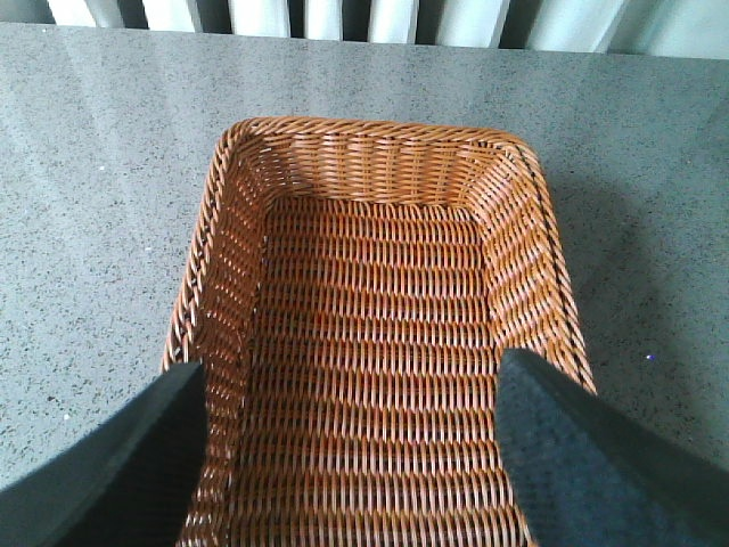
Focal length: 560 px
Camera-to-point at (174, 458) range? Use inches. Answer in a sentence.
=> From where the picture was taken, the point at (174, 458) is about 3.6 inches away.
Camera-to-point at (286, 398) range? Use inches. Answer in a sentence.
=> From where the picture was taken, the point at (286, 398) is about 14.2 inches away.
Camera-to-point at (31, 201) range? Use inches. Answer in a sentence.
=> From where the picture was taken, the point at (31, 201) is about 17.9 inches away.
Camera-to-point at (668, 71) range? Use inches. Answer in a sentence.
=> From where the picture was taken, the point at (668, 71) is about 24.5 inches away.
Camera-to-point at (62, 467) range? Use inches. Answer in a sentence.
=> From where the picture was taken, the point at (62, 467) is about 2.9 inches away.
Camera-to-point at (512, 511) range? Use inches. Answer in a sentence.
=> From where the picture was taken, the point at (512, 511) is about 12.9 inches away.
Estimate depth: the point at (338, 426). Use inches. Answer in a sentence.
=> By my estimate, the point at (338, 426) is 13.8 inches from the camera.
